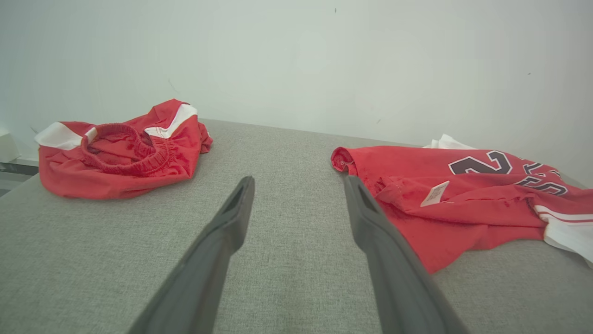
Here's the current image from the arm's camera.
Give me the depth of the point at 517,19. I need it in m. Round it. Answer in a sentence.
The range from the camera to the point at 517,19 is 0.52 m.
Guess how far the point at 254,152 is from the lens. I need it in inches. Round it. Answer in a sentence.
The distance between the lens and the point at 254,152 is 14 in.
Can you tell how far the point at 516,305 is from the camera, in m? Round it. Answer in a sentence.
The point at 516,305 has a depth from the camera of 0.20 m.
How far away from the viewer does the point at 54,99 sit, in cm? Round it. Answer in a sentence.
The point at 54,99 sits 61 cm from the camera.
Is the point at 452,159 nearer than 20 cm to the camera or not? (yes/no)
no
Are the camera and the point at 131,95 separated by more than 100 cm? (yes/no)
no
